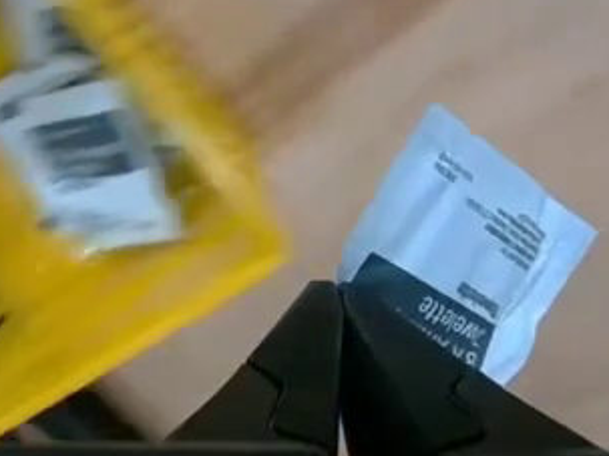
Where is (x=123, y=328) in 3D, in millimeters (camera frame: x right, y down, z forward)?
(-56, 31, 201)

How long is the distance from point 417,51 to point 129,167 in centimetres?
9.6

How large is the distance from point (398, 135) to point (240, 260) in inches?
2.76

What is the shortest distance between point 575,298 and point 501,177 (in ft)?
0.453

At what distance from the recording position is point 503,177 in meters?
0.114

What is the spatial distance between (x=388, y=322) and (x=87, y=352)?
143 mm

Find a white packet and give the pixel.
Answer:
(473, 248)

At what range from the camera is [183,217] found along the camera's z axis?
0.705ft

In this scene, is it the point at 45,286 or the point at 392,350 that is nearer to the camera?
the point at 392,350

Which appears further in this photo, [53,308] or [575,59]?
[53,308]

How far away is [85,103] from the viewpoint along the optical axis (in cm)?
19.5

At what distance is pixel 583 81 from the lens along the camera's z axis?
196mm

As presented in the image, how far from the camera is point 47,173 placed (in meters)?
0.209

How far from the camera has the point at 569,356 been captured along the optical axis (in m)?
0.246

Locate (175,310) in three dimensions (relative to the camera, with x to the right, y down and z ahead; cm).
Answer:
(-3.7, 2.3, 18.5)

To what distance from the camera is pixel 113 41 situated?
0.151 meters

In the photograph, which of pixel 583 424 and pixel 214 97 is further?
pixel 583 424

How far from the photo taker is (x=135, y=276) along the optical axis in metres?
0.224
